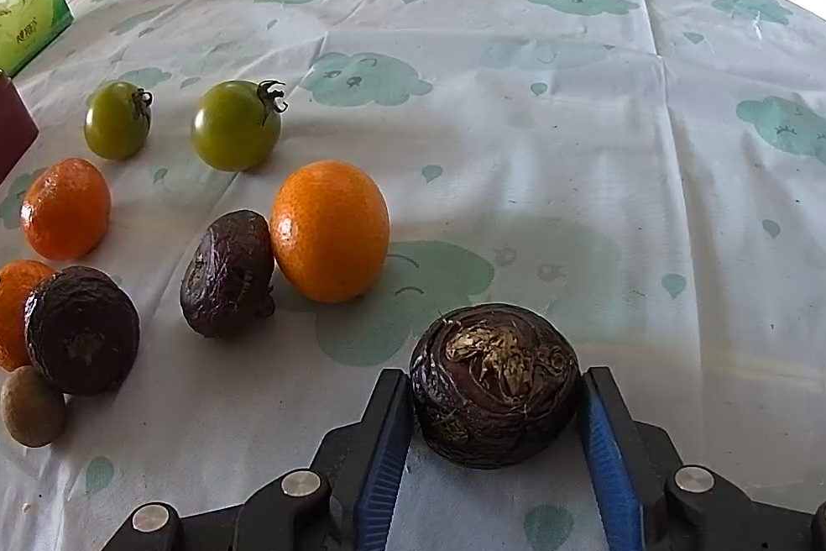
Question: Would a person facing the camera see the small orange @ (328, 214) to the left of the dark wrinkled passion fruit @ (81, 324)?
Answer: yes

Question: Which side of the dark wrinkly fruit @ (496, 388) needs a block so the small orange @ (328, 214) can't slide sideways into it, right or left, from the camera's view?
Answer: left

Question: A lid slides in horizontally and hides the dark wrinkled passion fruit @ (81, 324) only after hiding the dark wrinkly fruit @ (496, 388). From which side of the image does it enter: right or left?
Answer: right

